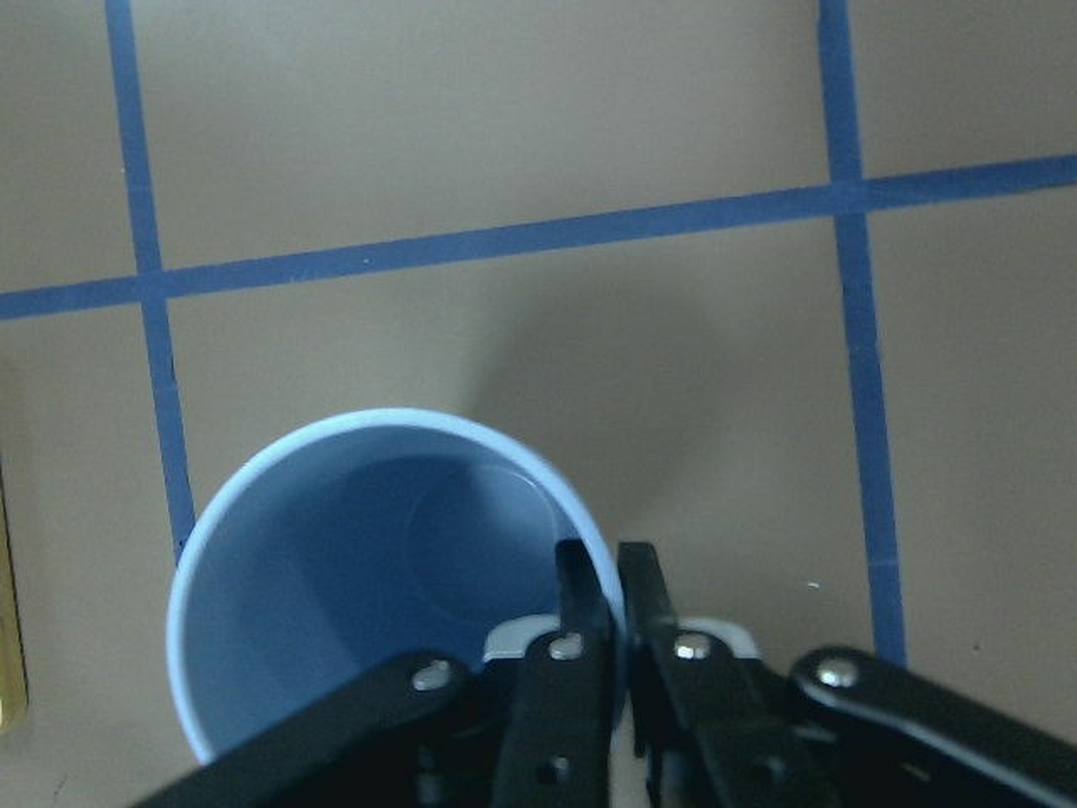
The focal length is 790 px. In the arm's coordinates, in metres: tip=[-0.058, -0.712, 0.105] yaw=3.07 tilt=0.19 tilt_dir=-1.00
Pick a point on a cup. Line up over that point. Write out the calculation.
Cup: at (379, 534)
Where the gripper would land: (609, 592)
Offset right in the picture: about -0.069 m
Offset up in the picture: about -0.001 m
Picture right, in the arm's axes = (cos(yaw), sin(yaw)) = (cos(3.07), sin(3.07)) = (-0.997, 0.072)
Picture up, in the arm's axes = (-sin(yaw), cos(yaw)) = (-0.072, -0.997)
Move = offset right * picture right + offset up * picture up = -0.069 * (-0.997, 0.072) + (-0.001) * (-0.072, -0.997) = (0.069, -0.004) m
Target = tip + move = (-0.058, -0.712) + (0.069, -0.004) = (0.011, -0.716) m
Distance to move = sqrt(0.069^2 + (-0.004)^2) = 0.069 m
Lined up before the move (within 0.02 m)? 0.069 >= 0.02, so no
